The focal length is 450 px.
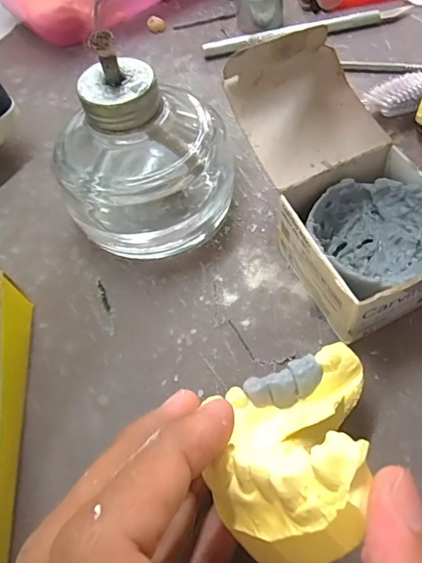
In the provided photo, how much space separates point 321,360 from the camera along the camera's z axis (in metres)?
0.147

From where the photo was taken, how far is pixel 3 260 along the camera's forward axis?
0.705ft

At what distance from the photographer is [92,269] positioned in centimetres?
20.5

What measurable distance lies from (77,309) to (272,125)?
0.111 metres

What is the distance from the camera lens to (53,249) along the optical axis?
213mm

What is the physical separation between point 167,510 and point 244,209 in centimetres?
14.4

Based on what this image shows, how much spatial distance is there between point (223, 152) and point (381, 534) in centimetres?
15.8

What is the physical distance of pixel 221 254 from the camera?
20.0cm

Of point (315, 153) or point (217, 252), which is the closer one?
point (315, 153)

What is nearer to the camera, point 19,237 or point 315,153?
point 315,153

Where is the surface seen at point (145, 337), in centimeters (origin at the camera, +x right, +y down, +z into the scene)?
(-2.5, 2.1, 18.6)

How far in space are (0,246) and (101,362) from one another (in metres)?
0.082

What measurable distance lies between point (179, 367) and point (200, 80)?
176 mm

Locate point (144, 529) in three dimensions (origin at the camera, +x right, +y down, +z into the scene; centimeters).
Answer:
(-1.2, 4.4, 8.6)

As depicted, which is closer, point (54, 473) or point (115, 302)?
point (54, 473)

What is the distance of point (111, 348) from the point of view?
185 mm

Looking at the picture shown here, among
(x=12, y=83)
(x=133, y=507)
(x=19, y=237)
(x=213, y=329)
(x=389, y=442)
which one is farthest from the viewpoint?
(x=12, y=83)

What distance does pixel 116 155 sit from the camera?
0.593 feet

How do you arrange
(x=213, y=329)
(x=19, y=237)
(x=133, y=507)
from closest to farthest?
(x=133, y=507)
(x=213, y=329)
(x=19, y=237)

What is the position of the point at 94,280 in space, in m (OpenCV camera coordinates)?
(-0.050, -0.001, 0.202)

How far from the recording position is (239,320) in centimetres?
18.2

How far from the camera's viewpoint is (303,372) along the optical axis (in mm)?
146
